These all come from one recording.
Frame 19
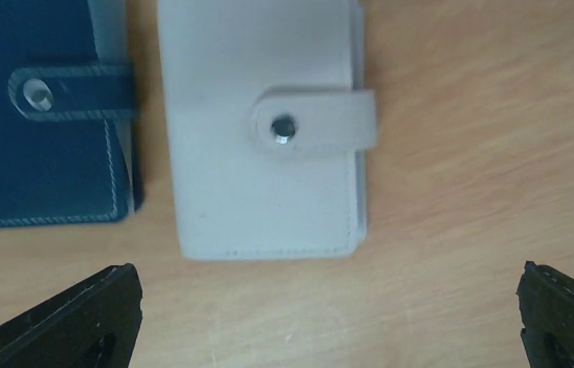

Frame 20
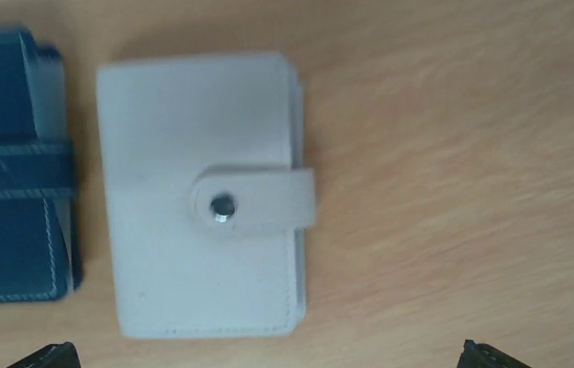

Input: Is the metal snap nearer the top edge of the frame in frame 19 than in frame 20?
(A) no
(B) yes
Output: (B) yes
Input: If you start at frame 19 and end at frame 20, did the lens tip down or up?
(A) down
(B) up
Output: (B) up
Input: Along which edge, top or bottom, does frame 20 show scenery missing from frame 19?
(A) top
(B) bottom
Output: (A) top
